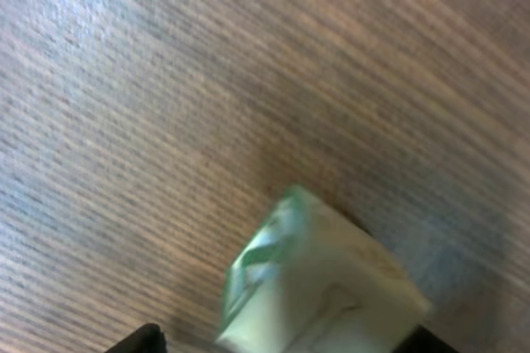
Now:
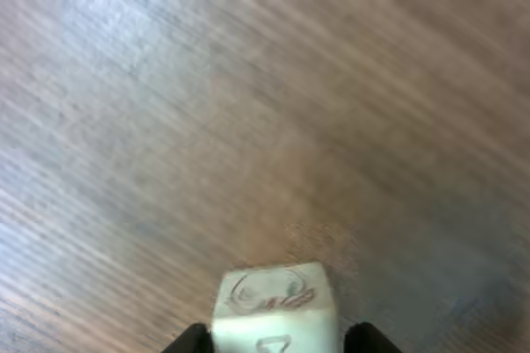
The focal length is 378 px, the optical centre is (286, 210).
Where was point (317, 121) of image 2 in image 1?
[228, 62]
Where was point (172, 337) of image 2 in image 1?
[70, 334]
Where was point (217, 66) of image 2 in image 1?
out of view
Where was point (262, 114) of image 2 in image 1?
[157, 53]
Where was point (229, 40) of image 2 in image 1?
out of view
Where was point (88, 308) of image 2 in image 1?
out of view
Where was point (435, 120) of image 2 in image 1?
[377, 60]
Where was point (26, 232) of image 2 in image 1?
out of view
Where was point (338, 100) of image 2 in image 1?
[254, 34]
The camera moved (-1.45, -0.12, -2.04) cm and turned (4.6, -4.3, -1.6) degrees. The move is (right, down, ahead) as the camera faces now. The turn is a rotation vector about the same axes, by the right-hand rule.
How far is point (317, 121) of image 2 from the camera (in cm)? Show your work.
Match in image 1: (228, 62)
Lens distortion: small
Without the rotation = (228, 62) rotated by (-4.6, 4.3, 1.6) degrees = (262, 96)
Parallax in x = 262 - 317 = -55 px
Pixels from centre = 262 - 286 = -24 px
Depth = (focal length * move right - pixels from centre * move ahead) / parallax = (378 * (-1.45) - (-24) * (-2.04)) / (-55) = (-548.1 - 48.96) / (-55) = -597.06 / (-55) = 10.9 cm
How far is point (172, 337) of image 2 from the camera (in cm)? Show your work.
Match in image 1: (70, 334)
Lens distortion: small
Without the rotation = (70, 334) rotated by (-4.6, 4.3, 1.6) degrees = (97, 357)
Parallax in x = 97 - 172 = -75 px
Pixels from centre = 97 - 286 = -189 px
Depth = (focal length * move right - pixels from centre * move ahead) / parallax = (378 * (-1.45) - (-189) * (-2.04)) / (-75) = (-548.1 - 385.56) / (-75) = -933.66 / (-75) = 12.4 cm
